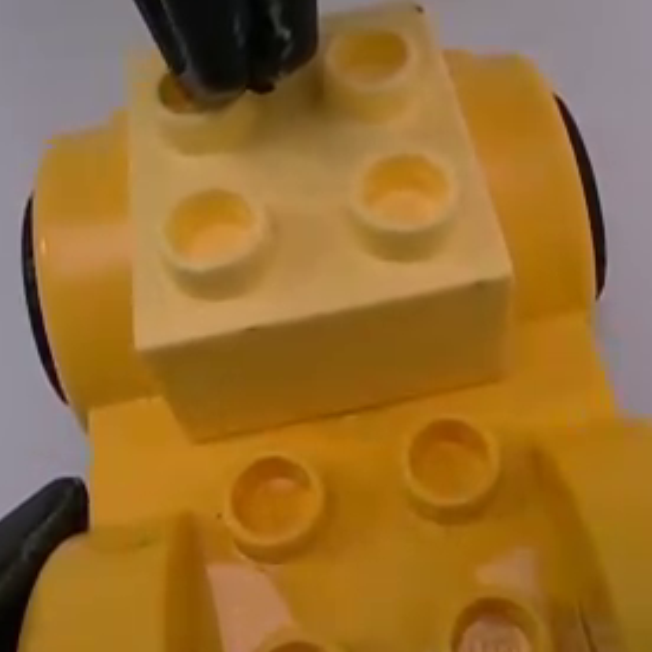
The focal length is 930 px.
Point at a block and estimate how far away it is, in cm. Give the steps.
Position in the image: (327, 265)
Edges: (135, 258), (486, 182)
Size in the image = sqrt((486 - 135)**2 + (258 - 182)**2) = 359 px
Physical size ~ 3.2 cm
Depth = focal length * physical size / size in the image = 930 * 3.2 / 359 = 8.3 cm
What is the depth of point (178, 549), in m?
0.078
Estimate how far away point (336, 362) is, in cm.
8.3
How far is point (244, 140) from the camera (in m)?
0.086
